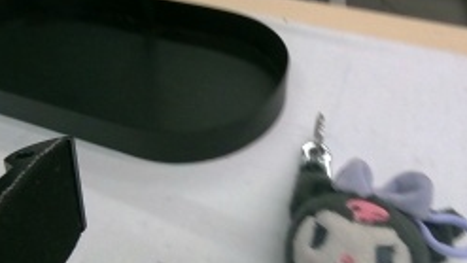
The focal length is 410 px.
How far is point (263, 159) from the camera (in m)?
0.28
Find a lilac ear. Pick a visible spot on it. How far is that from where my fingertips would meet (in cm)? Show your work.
Where the fingertips would meet: at (264, 157), depth: about 11.2 cm
Lilac ear: at (407, 192), depth: about 19.9 cm
Forward = object depth - fingertip depth = 19.9 - 11.2 = 8.7 cm
Right of the fingertips: about 7.6 cm
Down from the fingertips: about 2.2 cm
Total distance = sqrt(forward^2 + right^2 + down^2) = sqrt(8.7^2 + 7.6^2 + 2.2^2) = 11.8 cm
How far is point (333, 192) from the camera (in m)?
0.21
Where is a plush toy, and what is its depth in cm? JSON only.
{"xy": [367, 237], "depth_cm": 17.5}
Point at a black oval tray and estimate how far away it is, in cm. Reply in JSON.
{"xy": [161, 87], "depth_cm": 33.0}
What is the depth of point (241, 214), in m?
0.25
